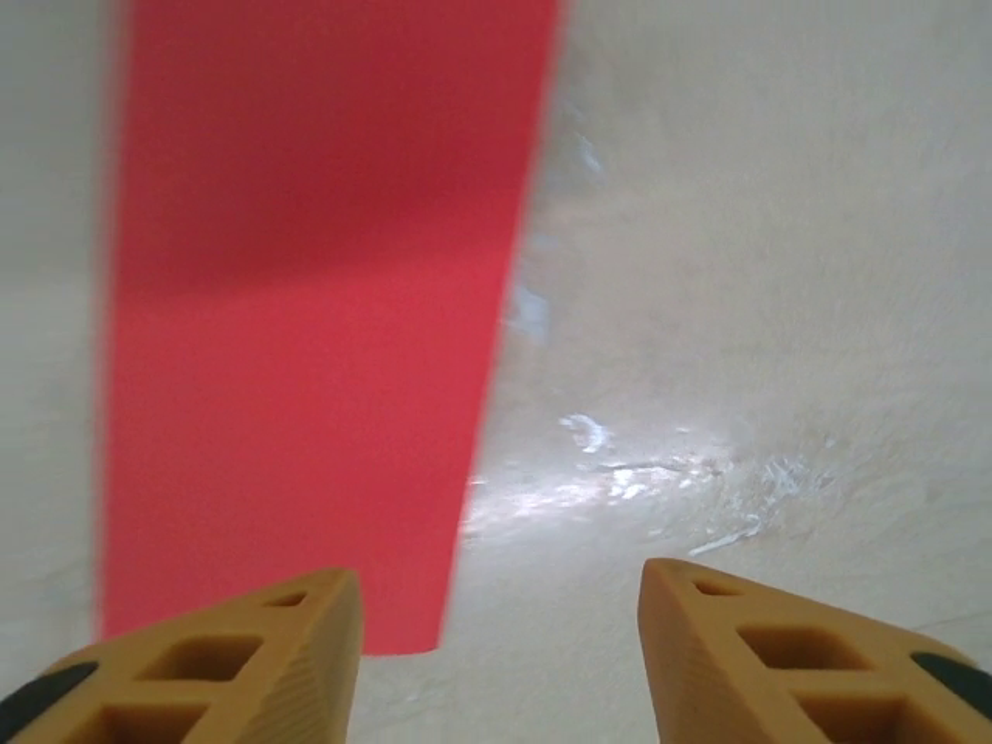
**lateral delta fingertips to the red paper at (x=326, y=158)
(in centimetres) No need to be exact. Format: JSON Positive means right.**
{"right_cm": -4}

**Moving forward 12 cm along where it's aimed, does the hand stay short of the red paper? Format: JSON**
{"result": false}

